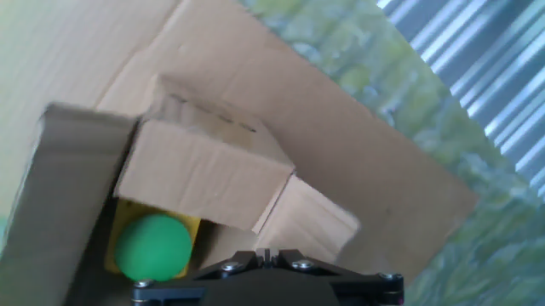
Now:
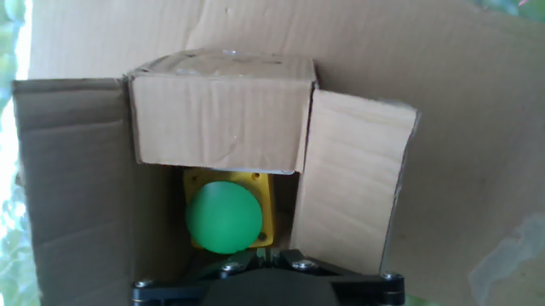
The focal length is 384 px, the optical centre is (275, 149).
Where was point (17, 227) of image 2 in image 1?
out of view
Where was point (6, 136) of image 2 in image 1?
out of view
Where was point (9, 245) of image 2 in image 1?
out of view
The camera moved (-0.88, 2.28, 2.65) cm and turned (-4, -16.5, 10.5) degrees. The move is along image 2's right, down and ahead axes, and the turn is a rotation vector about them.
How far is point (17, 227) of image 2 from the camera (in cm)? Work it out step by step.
Same point in image 1: out of view, so can't triangulate
Estimated depth ≈ 41.8 cm
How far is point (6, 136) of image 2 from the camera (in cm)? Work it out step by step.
Same point in image 1: out of view, so can't triangulate
Estimated depth ≈ 38.4 cm
